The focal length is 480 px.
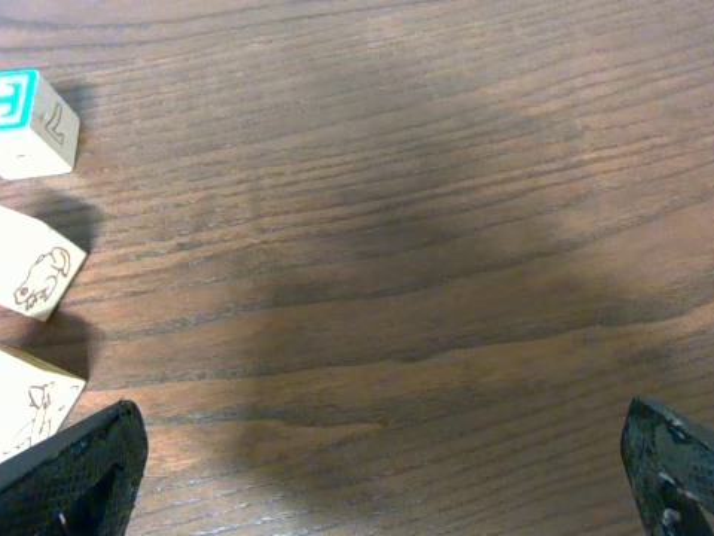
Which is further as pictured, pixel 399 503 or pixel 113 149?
pixel 113 149

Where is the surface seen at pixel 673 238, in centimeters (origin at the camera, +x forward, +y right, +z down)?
(18.9, 12.8, -1.2)

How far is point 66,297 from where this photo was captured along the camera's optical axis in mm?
191

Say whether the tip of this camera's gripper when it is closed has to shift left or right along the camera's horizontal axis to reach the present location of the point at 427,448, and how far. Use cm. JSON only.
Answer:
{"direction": "right", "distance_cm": 2.1}

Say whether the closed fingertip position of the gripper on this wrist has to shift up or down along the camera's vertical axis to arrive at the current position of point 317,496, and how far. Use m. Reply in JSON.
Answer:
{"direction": "down", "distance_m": 0.041}

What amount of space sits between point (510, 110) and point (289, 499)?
0.183 metres

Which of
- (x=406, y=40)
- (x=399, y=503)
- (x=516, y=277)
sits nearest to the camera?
(x=399, y=503)

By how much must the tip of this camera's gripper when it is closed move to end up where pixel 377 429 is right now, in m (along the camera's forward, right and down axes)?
(0.073, 0.004, 0.022)

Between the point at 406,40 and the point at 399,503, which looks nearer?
the point at 399,503

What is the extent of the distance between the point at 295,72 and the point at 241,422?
158 mm

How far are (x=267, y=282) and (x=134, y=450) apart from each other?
3.96 inches

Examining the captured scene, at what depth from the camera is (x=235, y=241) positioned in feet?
0.645

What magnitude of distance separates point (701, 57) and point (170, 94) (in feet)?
0.832

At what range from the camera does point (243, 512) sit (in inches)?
6.29

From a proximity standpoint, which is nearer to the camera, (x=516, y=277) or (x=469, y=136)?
(x=516, y=277)

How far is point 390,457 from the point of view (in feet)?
0.539

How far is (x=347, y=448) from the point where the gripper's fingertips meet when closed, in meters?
0.077

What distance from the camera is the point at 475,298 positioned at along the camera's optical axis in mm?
184

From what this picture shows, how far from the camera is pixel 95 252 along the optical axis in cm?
19.7

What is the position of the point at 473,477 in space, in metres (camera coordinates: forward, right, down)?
(0.161, 0.039, 0.070)

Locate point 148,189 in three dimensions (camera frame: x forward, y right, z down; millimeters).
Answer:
(208, -88, -33)

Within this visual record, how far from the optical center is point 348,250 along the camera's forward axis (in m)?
0.193

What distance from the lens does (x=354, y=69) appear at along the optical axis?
0.749ft

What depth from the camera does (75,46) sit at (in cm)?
24.0

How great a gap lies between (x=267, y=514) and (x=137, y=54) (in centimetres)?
21.4

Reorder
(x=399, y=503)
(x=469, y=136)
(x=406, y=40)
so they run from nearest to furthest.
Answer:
(x=399, y=503)
(x=469, y=136)
(x=406, y=40)

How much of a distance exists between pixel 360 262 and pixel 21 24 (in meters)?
0.216
